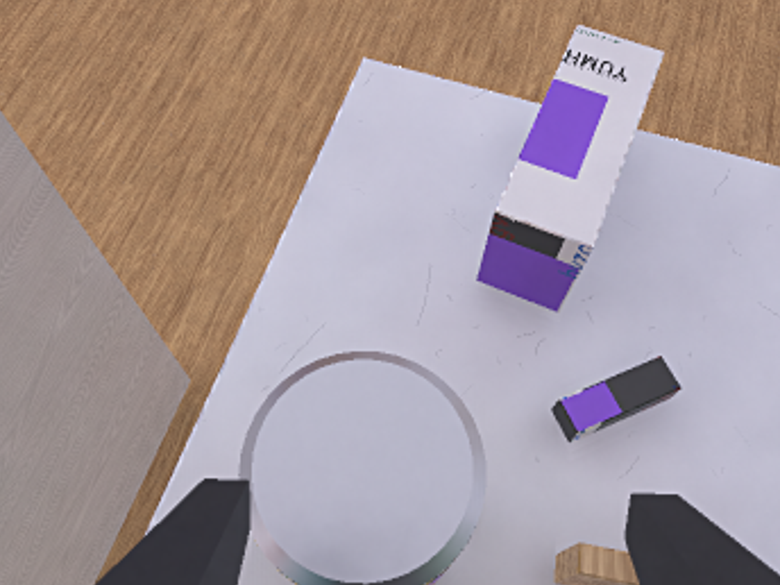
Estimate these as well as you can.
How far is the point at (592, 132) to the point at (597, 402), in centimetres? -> 11.3 cm.
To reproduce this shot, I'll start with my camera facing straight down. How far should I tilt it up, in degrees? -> 25°.
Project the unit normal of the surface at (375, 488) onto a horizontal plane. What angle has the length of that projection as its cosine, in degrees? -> 90°.
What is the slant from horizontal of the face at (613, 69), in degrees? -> 0°.
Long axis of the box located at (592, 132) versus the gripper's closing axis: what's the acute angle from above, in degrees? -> 68°.
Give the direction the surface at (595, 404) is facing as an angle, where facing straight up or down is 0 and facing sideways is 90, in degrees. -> 0°.
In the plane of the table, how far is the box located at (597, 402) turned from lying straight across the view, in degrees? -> 23°.
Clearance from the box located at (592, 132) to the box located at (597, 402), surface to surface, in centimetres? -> 3.9 cm.
